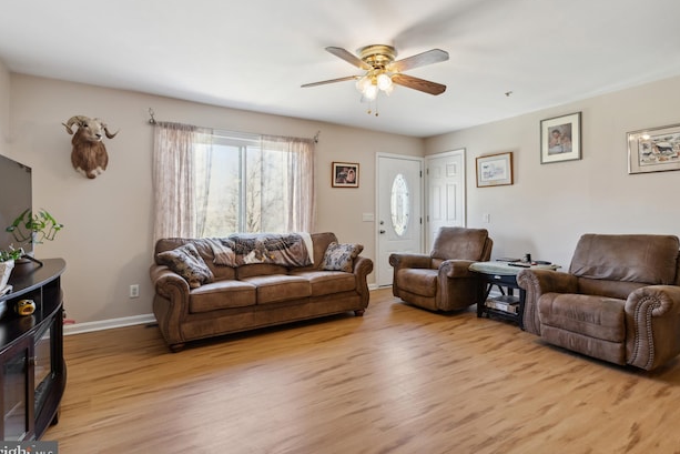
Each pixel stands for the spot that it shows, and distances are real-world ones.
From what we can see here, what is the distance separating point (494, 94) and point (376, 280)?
2.99 meters

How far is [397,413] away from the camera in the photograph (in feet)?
6.60

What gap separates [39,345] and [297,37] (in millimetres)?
2490

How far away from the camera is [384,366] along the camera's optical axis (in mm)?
2642

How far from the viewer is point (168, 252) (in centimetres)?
319

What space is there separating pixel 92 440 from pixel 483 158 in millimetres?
5069

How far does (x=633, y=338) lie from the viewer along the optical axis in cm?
251

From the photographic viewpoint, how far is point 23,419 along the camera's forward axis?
1.50m

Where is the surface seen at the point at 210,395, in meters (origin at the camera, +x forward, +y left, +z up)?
(2.22, 0.83, -1.08)

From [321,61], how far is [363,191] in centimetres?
253

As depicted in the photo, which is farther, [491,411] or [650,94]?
[650,94]

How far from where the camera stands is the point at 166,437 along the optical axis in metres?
1.79

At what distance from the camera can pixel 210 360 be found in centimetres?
279

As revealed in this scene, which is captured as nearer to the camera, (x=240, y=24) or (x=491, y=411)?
(x=491, y=411)

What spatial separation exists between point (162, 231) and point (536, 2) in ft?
12.4

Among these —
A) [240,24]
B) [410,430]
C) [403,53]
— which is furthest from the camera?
[403,53]

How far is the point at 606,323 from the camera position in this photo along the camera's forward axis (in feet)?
8.53

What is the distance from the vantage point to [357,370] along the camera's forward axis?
102 inches

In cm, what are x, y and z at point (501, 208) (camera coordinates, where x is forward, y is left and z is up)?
(481, -221, 26)

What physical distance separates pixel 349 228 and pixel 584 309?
10.1 ft

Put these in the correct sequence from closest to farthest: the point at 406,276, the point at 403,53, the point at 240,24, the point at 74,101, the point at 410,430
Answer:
the point at 410,430
the point at 240,24
the point at 403,53
the point at 74,101
the point at 406,276

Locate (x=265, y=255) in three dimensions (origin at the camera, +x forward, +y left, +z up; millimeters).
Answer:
(3979, 848, -329)

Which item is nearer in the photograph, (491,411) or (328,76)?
(491,411)
